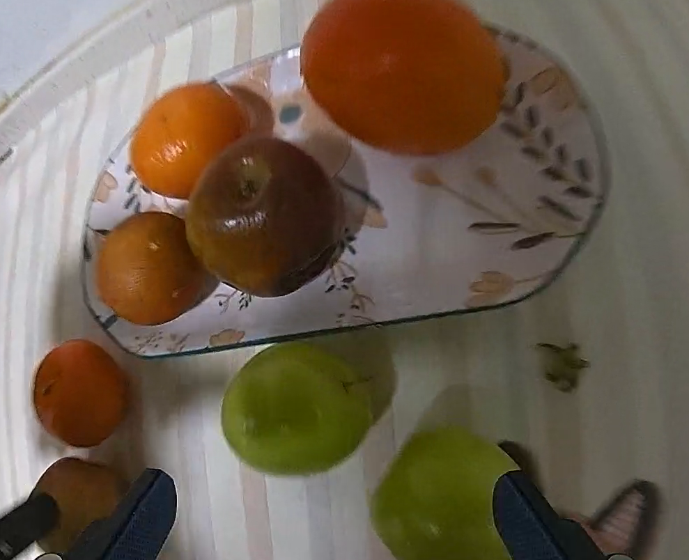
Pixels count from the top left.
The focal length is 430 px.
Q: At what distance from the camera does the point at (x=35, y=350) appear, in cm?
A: 26.3 centimetres.
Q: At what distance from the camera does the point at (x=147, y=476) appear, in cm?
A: 9.4 centimetres.
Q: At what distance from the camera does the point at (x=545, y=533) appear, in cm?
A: 7.1 centimetres.
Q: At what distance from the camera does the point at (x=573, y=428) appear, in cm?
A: 15.4 centimetres.
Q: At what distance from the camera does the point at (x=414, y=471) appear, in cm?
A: 13.1 centimetres.
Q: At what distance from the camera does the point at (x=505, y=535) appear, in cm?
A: 8.9 centimetres.
